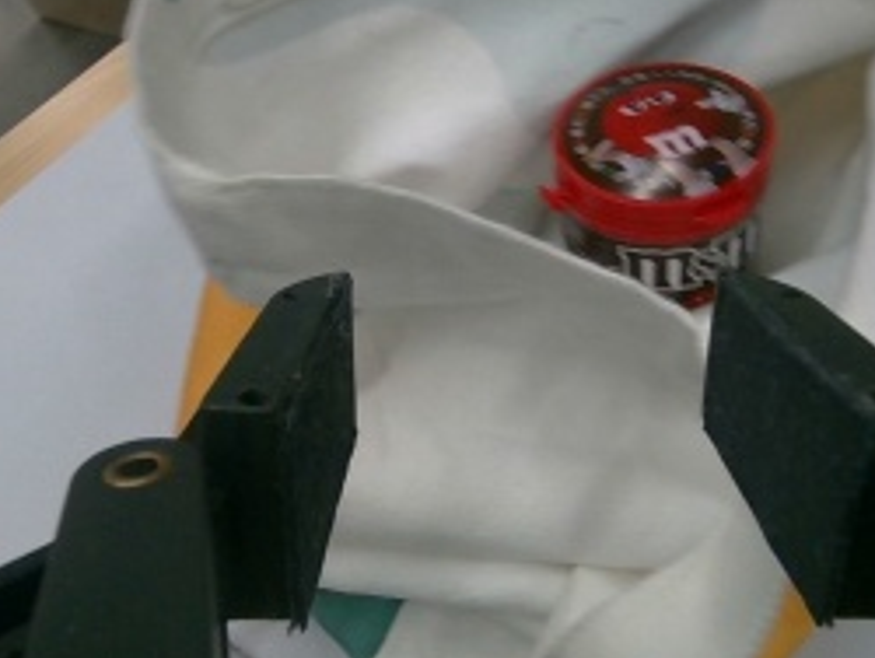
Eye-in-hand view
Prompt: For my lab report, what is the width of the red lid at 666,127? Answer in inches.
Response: It measures about 2.4 in.

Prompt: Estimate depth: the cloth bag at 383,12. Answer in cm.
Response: That's 24.7 cm.

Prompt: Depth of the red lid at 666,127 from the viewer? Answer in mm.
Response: Roughly 220 mm from the viewpoint.

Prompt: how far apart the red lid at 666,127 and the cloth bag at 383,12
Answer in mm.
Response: About 99 mm.

